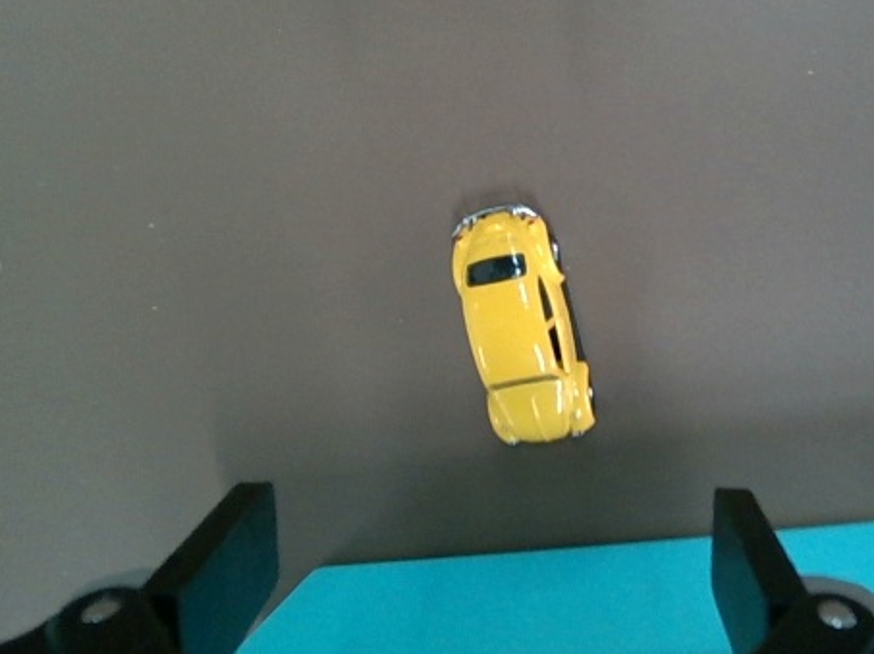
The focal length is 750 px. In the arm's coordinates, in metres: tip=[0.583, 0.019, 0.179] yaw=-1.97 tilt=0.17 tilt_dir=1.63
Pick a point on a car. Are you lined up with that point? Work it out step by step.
Car: at (521, 332)
Going straight down, the gripper lands at: (583, 289)
Offset right in the picture ~ -0.023 m
Offset up in the picture ~ -0.011 m
Picture right, in the arm's axes = (cos(yaw), sin(yaw)) = (cos(-1.97), sin(-1.97)) = (-0.389, -0.921)
Picture up, in the arm's axes = (-sin(yaw), cos(yaw)) = (0.921, -0.389)
Move = offset right * picture right + offset up * picture up = -0.023 * (-0.389, -0.921) + (-0.011) * (0.921, -0.389) = (-0.001, 0.025) m
Goal = tip + move = (0.583, 0.019) + (-0.001, 0.025) = (0.582, 0.044) m
Distance to move = sqrt((-0.001)**2 + 0.025**2) = 0.025 m
Lined up (within 0.02 m)? 0.025 >= 0.02, so no
